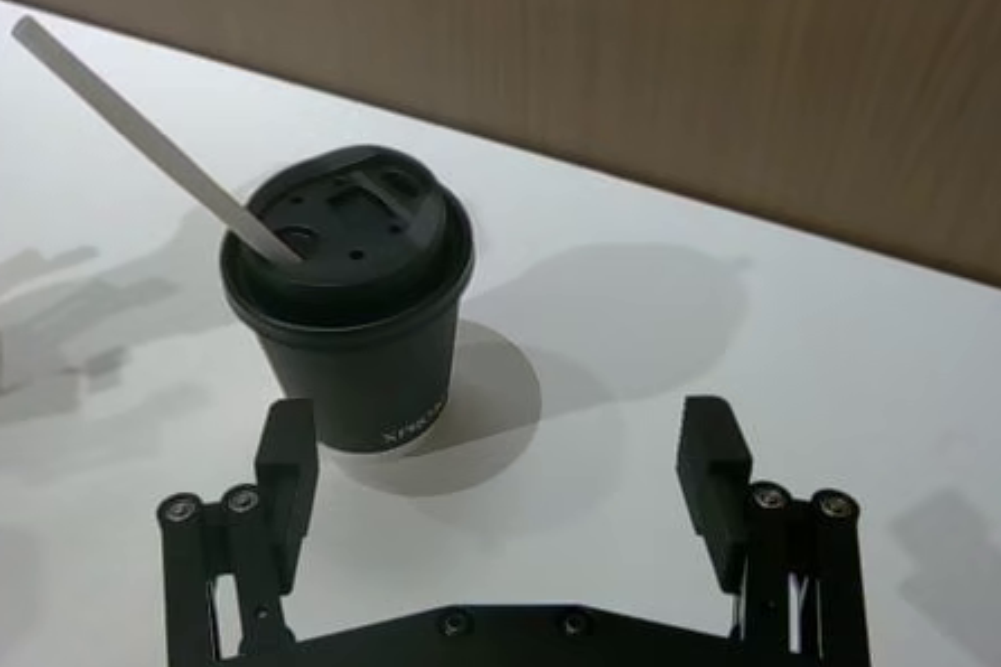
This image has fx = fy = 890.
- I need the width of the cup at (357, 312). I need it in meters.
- 0.080 meters
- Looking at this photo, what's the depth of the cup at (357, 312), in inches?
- 11.1 inches
